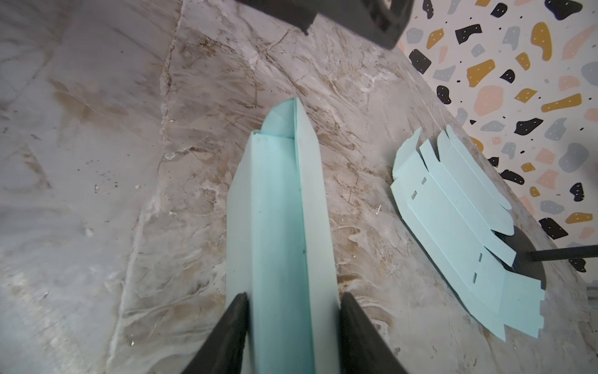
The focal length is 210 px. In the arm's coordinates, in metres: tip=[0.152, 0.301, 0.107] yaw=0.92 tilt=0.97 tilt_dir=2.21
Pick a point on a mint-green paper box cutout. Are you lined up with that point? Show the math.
Mint-green paper box cutout: at (287, 342)
Spot straight below the gripper: (291, 304)
Offset right in the image ≈ -0.007 m
Offset up in the image ≈ -0.010 m
Image right, in the arm's axes = (cos(yaw), sin(yaw)) = (cos(0.92), sin(0.92)) = (0.606, 0.796)
Image up, in the arm's axes = (-sin(yaw), cos(yaw)) = (-0.796, 0.606)
Move = offset right · image right + offset up · image up = -0.007 · (0.606, 0.796) + (-0.010) · (-0.796, 0.606) = (0.004, -0.012) m
New position = tip + move = (0.152, 0.301) + (0.004, -0.012) = (0.156, 0.289) m
Length of the move = √(0.004² + (-0.012)²) = 0.013 m
Lined up (within 0.02 m)? 0.013 < 0.02, so yes
